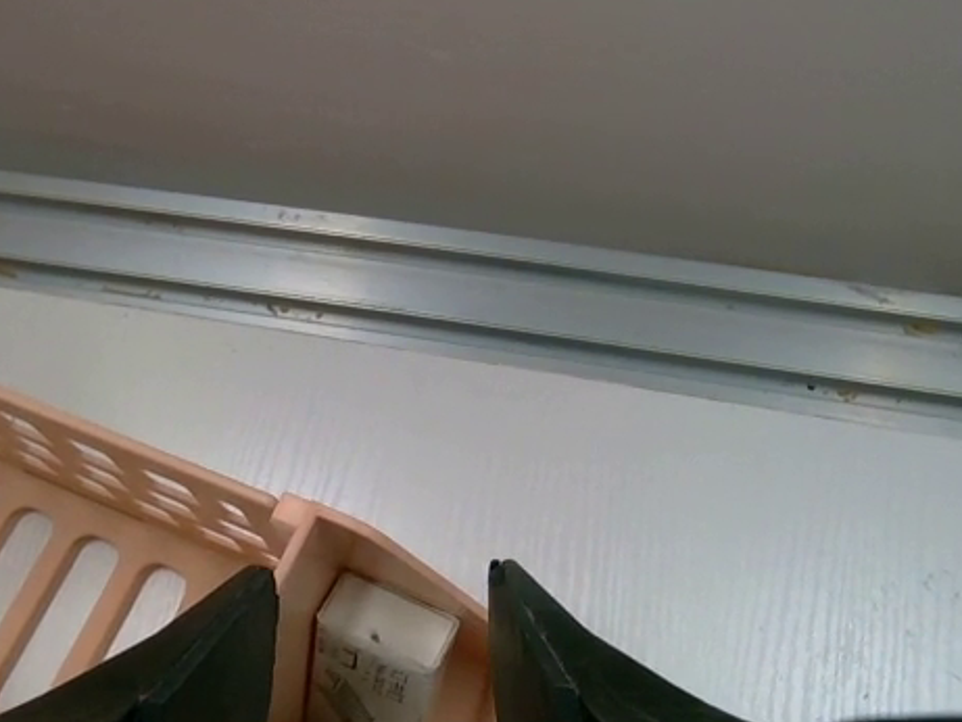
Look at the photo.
Along the approach axis only, how far from the fingertips to the aluminium rail at (407, 282) in cm? Number only.
16.9
What is the Euclidean distance from the gripper fingertips to the white box at (382, 668) in cm? Number only.
4.2
What lateral offset separates the aluminium rail at (407, 282) from the gripper's fingertips in cm? Number only. Use signs: + is right.
0.5
